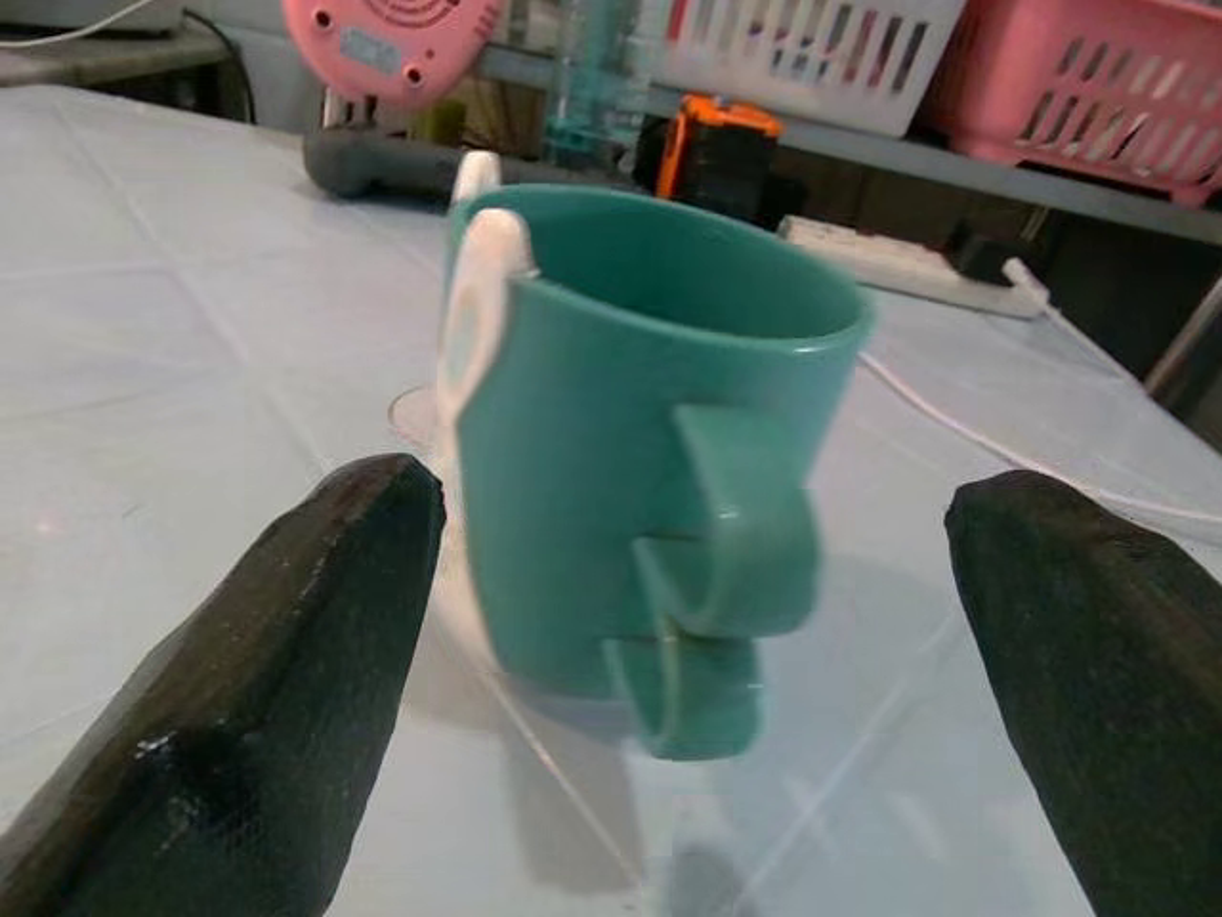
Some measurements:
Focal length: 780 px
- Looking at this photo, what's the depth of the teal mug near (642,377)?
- 11.7 cm.
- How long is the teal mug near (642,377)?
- 11.3 cm.
